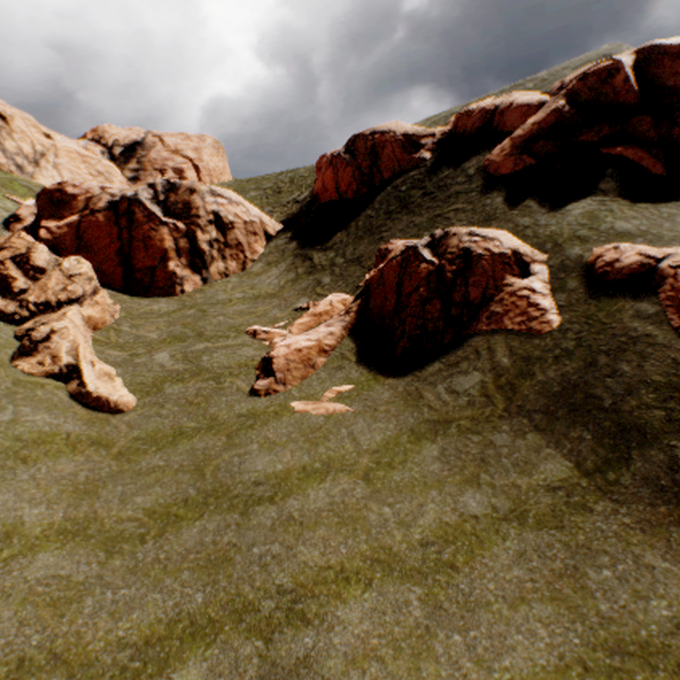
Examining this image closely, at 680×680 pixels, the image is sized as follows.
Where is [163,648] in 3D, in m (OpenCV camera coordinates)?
(-3.20, 5.56, 9.31)

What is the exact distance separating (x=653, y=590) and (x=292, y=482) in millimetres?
7463

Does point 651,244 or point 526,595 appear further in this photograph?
point 651,244

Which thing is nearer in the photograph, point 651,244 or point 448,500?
point 448,500

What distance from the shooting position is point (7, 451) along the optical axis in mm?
13516

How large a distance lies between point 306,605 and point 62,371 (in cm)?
1173

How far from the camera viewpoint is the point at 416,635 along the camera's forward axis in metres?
9.07

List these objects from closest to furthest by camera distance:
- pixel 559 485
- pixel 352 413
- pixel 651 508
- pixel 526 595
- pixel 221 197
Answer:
pixel 526 595 → pixel 651 508 → pixel 559 485 → pixel 352 413 → pixel 221 197

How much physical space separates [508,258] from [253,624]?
12607mm

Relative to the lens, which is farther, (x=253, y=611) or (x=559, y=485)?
(x=559, y=485)

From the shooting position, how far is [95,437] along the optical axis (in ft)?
48.1

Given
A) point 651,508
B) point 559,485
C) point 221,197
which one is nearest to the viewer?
point 651,508

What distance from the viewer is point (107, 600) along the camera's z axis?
10.2 meters

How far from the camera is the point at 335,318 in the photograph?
19.0 m

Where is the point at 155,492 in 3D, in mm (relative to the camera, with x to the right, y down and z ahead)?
(-4654, 3815, 12845)

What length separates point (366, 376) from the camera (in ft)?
53.7

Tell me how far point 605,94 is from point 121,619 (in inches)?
930

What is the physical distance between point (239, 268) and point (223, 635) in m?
20.3

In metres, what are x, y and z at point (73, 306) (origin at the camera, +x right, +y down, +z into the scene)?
(-10.26, -1.28, 19.33)

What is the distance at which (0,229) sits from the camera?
27.2 meters

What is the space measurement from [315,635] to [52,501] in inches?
292

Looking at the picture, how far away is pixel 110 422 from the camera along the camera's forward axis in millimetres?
15462

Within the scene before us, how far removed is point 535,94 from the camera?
81.8ft
